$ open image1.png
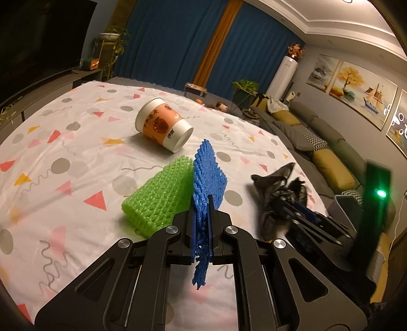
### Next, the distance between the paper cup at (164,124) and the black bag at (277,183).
19.3 centimetres

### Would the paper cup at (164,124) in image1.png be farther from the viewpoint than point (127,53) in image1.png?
No

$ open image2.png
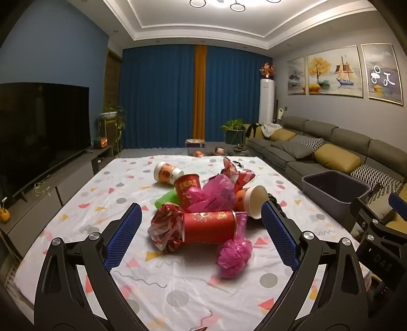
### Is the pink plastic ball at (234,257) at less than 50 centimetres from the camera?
Yes

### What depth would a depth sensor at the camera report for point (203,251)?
25.7 centimetres

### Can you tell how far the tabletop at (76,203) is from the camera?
34.0 centimetres

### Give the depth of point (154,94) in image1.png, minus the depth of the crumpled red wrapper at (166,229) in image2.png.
17.5 centimetres

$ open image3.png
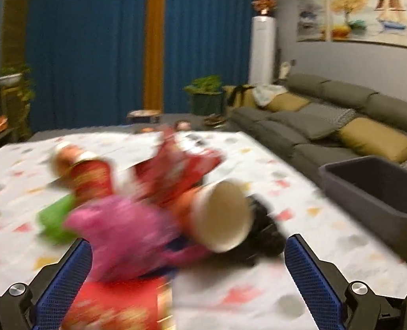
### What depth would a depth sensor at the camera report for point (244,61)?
335.8 centimetres

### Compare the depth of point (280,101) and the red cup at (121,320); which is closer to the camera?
The red cup at (121,320)

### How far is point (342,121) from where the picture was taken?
178.4 centimetres

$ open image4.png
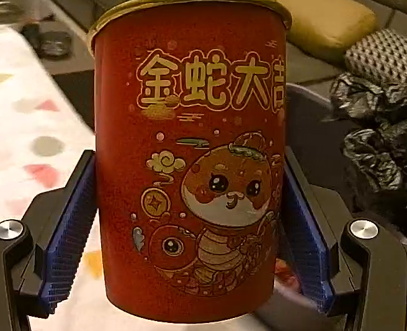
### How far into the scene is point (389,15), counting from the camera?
149.2 centimetres

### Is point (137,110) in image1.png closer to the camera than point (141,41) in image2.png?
Yes

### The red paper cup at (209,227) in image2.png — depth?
24.3 centimetres

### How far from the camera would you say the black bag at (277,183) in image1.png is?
21.7 centimetres

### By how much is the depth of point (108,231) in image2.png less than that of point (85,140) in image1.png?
12.2 centimetres

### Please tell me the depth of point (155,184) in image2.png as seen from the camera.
50.4 centimetres

